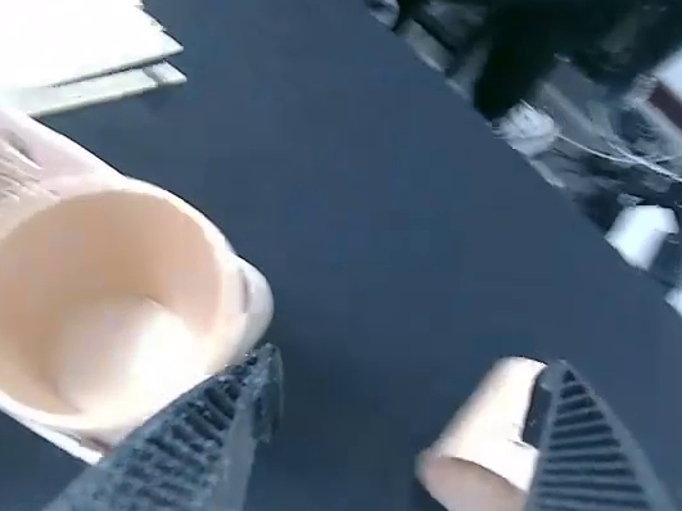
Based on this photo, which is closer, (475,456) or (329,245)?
(475,456)

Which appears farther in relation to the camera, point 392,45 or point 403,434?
point 392,45

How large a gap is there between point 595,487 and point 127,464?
0.073 m

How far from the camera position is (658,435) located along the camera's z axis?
400 millimetres

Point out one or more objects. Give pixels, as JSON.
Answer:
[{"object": "top cup", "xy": [98, 312]}]

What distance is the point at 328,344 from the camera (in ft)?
1.156

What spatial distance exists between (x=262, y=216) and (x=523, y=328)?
192mm

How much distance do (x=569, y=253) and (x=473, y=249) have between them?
0.079 metres

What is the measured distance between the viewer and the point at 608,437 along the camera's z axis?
98mm

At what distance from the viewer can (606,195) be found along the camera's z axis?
3.694 ft

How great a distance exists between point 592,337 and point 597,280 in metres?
0.044

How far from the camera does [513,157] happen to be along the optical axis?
1.436 feet

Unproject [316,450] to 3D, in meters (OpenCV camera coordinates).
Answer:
(-0.014, 0.112, 0.331)

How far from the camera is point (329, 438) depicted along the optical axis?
0.335m

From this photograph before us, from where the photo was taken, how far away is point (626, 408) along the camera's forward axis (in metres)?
0.399

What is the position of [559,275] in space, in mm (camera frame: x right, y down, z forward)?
(157, 14, 417)

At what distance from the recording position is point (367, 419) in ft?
1.133
